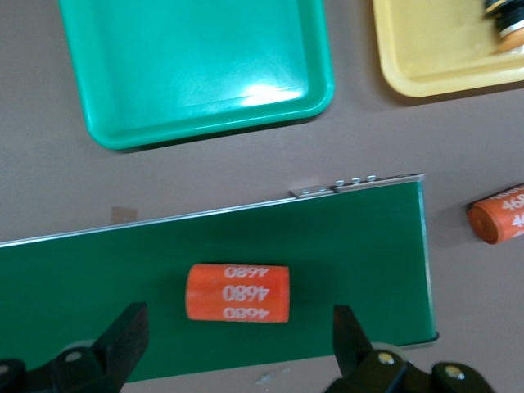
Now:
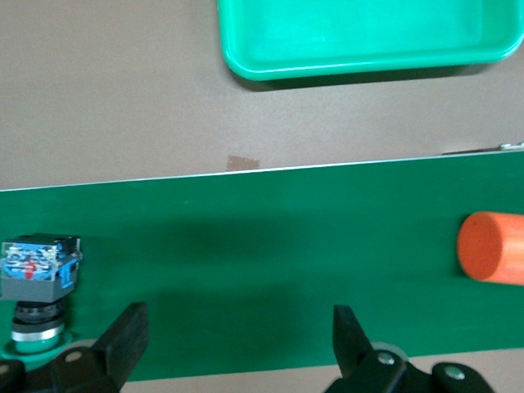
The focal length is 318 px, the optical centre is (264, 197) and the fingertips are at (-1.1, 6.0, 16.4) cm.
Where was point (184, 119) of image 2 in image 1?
[67, 181]
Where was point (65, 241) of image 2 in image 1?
out of view
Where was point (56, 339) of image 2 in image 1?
out of view
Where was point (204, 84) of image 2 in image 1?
[83, 151]
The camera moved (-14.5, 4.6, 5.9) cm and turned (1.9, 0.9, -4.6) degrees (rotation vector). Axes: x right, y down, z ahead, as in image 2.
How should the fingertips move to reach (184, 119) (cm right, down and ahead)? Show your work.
In image 1: (67, 181)
Lens distortion: small
Corrected for the turn = (67, 181) rotated by (-1.9, -0.9, 4.6) degrees = (62, 175)
Shift in x = 62 − 184 = -122 px
Pixels from centre = 62 − 264 = -202 px
Depth = (focal length × move right − pixels from centre × move ahead) / shift = (318 × (-14.5) − (-202) × 5.9) / (-122) = (-4611 − (-1191.8)) / (-122) = -3419.2 / (-122) = 28.0 cm
Right of the camera = (x − centre x) × depth / focal length = (184 − 264) × 28.0 / 318 = -7.0 cm
Down from the camera = (y − centre y) × depth / focal length = (119 − 197) × 28.0 / 318 = -6.9 cm
Offset = (right, down, depth) − fingertips = (-7.0, -6.9, 28.0) − (-1.1, 6.0, 16.4) = (-5.9, -12.9, 11.6) cm
Would the fingertips close on that exact spot? no
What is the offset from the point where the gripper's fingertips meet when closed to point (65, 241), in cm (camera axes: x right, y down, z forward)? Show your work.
In image 1: out of view, so can't triangulate
Depth ≈ 21.1 cm
Right of the camera ≈ -13.4 cm
Down from the camera ≈ 3.0 cm
Offset = (right, down, depth) − fingertips = (-13.4, 3.0, 21.1) − (-1.1, 6.0, 16.4) = (-12.3, -3.0, 4.7) cm
Would the fingertips close on that exact spot? no
